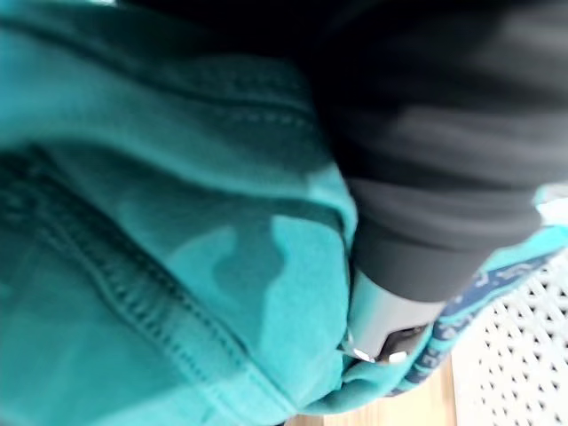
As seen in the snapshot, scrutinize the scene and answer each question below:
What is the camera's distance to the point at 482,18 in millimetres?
47

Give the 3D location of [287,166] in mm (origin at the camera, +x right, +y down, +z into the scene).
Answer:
(-1, -14, 66)

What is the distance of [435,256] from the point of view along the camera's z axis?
0.073 meters

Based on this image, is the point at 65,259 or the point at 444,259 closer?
the point at 65,259

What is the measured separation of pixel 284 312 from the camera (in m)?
0.069

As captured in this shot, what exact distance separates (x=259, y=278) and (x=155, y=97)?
47 mm

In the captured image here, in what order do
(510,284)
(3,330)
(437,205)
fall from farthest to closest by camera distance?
(510,284)
(437,205)
(3,330)

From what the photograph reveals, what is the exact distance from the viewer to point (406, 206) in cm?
6.9

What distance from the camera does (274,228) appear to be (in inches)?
2.61

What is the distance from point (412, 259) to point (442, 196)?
0.062 feet

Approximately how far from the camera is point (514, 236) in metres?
0.071

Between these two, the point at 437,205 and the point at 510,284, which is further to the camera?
the point at 510,284

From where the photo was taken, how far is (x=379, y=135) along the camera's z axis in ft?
0.214

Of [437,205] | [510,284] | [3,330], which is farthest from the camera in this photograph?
[510,284]

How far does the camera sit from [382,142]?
65mm

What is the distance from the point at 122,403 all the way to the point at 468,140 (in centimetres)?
9.0

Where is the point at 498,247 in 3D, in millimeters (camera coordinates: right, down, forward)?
(56, 7, 72)

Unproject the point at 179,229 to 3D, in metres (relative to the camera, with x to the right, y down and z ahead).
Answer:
(-0.025, 0.002, 0.059)

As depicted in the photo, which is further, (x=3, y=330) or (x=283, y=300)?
(x=283, y=300)

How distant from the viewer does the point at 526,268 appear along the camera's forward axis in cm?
10.8

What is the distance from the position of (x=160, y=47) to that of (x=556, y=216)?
0.473 feet

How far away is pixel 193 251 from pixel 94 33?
4.9 centimetres

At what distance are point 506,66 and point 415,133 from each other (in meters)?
0.019
